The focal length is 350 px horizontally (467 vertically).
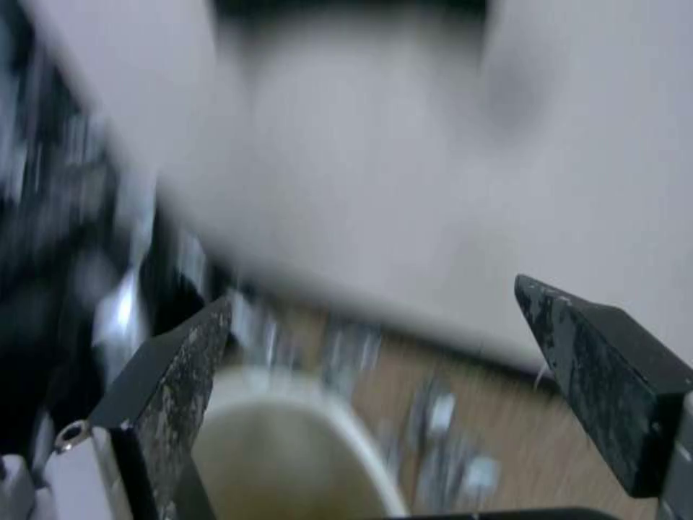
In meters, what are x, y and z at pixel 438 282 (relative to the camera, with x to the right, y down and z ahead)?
(0.126, 0.019, 0.484)

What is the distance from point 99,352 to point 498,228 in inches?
22.73

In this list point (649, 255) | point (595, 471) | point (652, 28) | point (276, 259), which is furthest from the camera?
point (276, 259)

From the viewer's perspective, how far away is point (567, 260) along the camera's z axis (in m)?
0.387

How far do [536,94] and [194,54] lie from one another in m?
0.389

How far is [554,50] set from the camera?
0.940 ft

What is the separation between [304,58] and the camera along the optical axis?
1.252ft

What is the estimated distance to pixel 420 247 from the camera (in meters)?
0.463

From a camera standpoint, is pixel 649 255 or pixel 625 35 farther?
pixel 649 255

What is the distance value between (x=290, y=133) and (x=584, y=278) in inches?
14.45

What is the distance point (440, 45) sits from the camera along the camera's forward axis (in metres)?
0.321

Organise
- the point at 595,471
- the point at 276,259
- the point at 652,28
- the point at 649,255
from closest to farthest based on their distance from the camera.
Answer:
the point at 652,28 → the point at 649,255 → the point at 595,471 → the point at 276,259

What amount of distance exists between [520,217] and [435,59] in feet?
0.519

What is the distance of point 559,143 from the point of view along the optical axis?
1.061 feet

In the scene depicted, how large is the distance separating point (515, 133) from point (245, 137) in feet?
1.101

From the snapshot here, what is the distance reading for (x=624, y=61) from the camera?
0.272m

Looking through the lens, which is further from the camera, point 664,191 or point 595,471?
point 595,471

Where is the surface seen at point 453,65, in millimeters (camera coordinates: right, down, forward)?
(100, -138, 326)

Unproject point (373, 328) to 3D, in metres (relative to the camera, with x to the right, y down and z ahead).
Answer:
(0.046, 0.085, 0.608)

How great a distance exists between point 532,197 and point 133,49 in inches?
20.51

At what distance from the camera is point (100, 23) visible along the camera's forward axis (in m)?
0.473

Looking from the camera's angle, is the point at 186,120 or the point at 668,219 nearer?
the point at 668,219

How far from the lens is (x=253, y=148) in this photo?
487 millimetres
